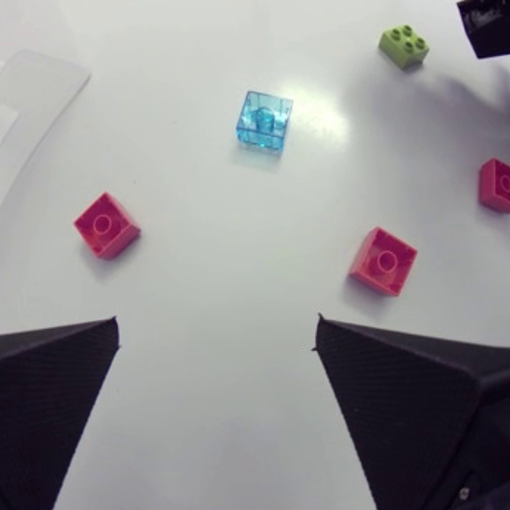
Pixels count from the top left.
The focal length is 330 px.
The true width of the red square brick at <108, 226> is four centimetres.
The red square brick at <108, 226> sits twenty-two centimetres from the camera.
